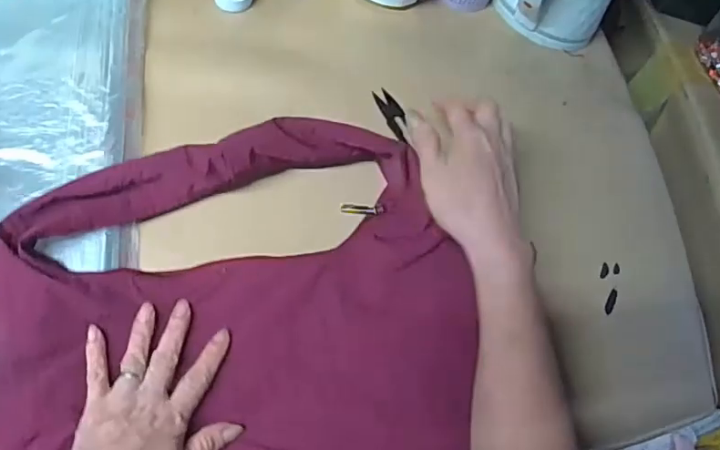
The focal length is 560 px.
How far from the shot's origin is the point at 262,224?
497mm

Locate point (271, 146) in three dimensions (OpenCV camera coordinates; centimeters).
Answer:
(-7.0, -6.2, 44.0)

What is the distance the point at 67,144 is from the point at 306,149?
21.0 centimetres

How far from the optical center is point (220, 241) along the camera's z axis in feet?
1.579

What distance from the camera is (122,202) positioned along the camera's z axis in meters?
0.417

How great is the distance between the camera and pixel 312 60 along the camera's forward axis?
1.805 feet

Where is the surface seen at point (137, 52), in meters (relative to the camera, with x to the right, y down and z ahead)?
(-0.210, -0.169, 0.494)

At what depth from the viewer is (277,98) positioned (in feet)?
1.691

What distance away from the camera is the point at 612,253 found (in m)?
0.525

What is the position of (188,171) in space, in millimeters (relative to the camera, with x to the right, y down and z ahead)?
(-134, -42, 423)

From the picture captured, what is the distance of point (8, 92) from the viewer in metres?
0.443

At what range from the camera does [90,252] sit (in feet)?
1.345

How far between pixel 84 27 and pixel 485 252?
16.97 inches

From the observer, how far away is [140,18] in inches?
19.96
